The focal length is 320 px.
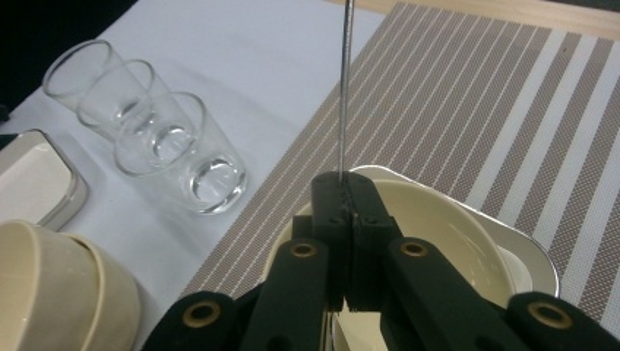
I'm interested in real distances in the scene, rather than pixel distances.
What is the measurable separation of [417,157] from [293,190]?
0.11 metres

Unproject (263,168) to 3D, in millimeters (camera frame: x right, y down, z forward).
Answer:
(-41, -6, 289)

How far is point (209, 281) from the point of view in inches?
9.90

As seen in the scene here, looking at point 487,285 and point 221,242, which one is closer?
point 487,285

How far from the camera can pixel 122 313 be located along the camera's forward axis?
21.3 centimetres

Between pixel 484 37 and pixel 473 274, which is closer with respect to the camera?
pixel 473 274

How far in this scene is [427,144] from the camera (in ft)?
0.85

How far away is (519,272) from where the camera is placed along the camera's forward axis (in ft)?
0.65

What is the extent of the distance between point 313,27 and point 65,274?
32.7 centimetres

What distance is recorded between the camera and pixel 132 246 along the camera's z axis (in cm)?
28.7

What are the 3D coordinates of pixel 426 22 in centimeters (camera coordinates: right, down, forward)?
(12.0, -15.7, 32.4)

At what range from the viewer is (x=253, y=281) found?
0.795 ft

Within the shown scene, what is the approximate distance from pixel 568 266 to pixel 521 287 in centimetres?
3.2

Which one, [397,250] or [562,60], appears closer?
[397,250]

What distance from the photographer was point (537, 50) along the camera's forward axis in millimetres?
275

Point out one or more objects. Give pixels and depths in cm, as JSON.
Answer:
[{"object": "larger cream bowl", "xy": [51, 293], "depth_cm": 17.0}, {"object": "striped placemat", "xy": [470, 110], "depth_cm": 26.4}]

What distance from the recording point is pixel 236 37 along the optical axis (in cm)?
39.4

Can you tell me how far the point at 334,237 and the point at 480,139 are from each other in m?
0.22
